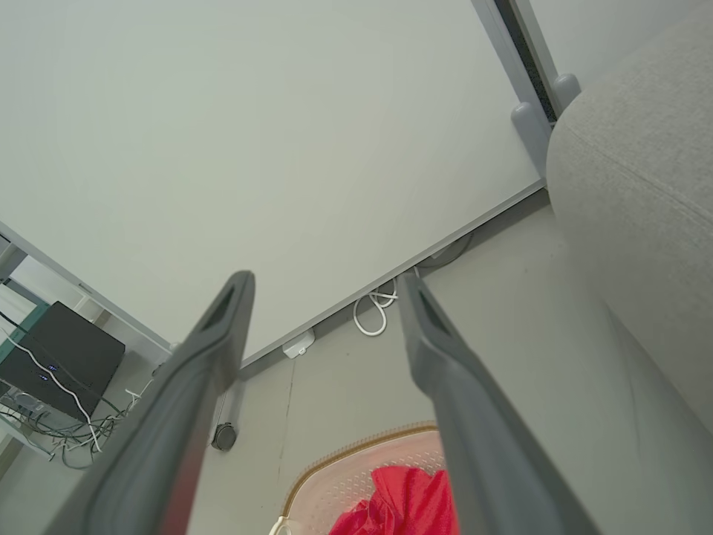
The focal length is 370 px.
From the camera, the surface at [219, 477] is more distant than the surface at [574, 412] by 32.8 centimetres.
The surface at [153, 70] has a depth from the camera of 57.3 centimetres.
Measured from the camera, the farther of the surface at [59, 208] and the surface at [365, 32] is the surface at [59, 208].
For the surface at [627, 43] versus the surface at [33, 291], the deeper object is the surface at [33, 291].
